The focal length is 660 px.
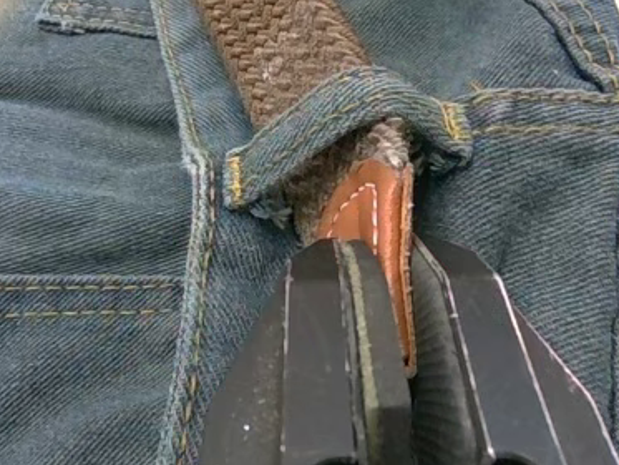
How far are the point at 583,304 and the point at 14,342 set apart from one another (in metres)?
0.09

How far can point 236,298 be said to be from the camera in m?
0.10

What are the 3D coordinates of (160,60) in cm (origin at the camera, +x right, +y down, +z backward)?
(-3.4, -3.9, -15.1)

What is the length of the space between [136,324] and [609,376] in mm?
74

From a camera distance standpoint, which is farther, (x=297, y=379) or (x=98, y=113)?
(x=98, y=113)

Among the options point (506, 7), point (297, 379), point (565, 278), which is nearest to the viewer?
point (297, 379)

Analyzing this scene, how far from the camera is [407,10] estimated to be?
142 mm

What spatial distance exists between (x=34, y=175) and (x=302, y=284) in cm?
7.3

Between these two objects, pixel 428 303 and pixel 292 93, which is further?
pixel 292 93

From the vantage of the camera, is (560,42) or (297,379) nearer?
(297,379)

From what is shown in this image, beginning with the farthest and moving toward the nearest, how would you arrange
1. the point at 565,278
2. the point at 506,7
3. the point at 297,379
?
the point at 506,7 > the point at 565,278 > the point at 297,379

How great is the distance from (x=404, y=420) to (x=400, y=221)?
0.108 ft

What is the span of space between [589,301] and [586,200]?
1.9 centimetres

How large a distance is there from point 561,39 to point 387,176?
6.1cm

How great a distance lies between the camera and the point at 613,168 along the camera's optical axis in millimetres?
107

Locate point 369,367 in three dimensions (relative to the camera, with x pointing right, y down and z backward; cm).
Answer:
(0.6, 1.3, -6.5)

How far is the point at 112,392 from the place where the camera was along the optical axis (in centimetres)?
10.3

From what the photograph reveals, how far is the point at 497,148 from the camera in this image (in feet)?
0.36

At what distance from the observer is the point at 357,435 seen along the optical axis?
0.06 m

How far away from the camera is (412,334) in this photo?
0.08 m

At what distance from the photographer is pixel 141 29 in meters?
0.16

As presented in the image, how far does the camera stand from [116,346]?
10.8cm

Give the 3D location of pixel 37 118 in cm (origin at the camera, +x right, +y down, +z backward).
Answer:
(-5.7, -2.4, -13.9)
